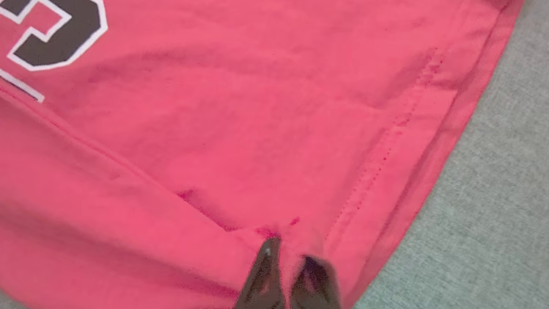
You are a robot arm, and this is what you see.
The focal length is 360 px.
Prompt: How far are the spot at column 433, row 176 and the spot at column 67, row 81 from each other? Measure in centimetres. Format: JSON
Response: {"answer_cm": 15.4}

Prompt: What's the distance from my viewpoint to the spot at column 311, row 23? Measure in centimetres. Format: JSON
Response: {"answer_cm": 16.7}

Prompt: Which is closer to where the photo was taken from, the spot at column 185, row 291 or the spot at column 433, row 176? Format: JSON
Response: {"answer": "spot at column 185, row 291"}

